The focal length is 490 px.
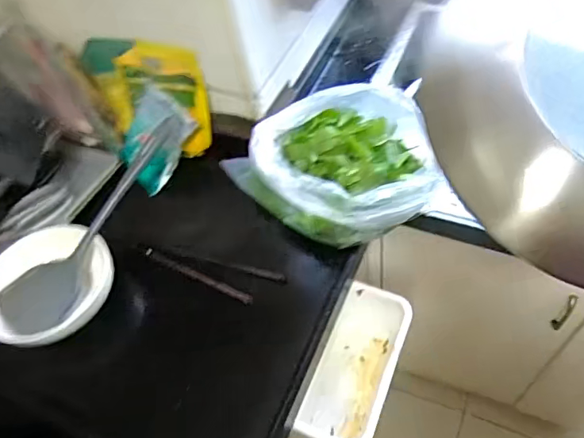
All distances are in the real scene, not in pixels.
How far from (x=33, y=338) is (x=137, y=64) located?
382 mm

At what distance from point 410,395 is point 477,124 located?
1.005 metres

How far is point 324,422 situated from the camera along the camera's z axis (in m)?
0.727

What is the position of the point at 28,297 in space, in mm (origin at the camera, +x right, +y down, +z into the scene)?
(-312, 93, 630)

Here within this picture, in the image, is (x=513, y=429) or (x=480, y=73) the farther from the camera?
(x=513, y=429)

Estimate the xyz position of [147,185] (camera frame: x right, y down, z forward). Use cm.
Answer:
(-20.9, -5.1, 75.1)

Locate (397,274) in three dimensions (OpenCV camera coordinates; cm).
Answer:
(26.8, 14.1, 120.8)

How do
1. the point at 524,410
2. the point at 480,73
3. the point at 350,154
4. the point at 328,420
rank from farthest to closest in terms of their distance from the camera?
1. the point at 524,410
2. the point at 328,420
3. the point at 350,154
4. the point at 480,73

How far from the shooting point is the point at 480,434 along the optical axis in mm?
1186

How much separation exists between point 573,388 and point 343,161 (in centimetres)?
81.0

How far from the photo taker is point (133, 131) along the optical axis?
30.49 inches

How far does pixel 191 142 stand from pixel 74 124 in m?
0.168

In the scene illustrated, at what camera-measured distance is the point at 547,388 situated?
106.3 centimetres

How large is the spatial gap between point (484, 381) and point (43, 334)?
98.7cm

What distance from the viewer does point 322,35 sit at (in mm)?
814

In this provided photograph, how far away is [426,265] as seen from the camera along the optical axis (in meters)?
1.191

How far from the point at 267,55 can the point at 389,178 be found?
0.832 feet

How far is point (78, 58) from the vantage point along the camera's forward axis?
736 millimetres

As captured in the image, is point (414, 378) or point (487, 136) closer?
point (487, 136)

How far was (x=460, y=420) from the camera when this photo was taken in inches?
47.23

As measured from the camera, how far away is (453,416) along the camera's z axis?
120.9 cm

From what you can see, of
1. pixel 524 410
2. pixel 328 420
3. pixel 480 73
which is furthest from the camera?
pixel 524 410

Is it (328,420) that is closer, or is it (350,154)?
(350,154)
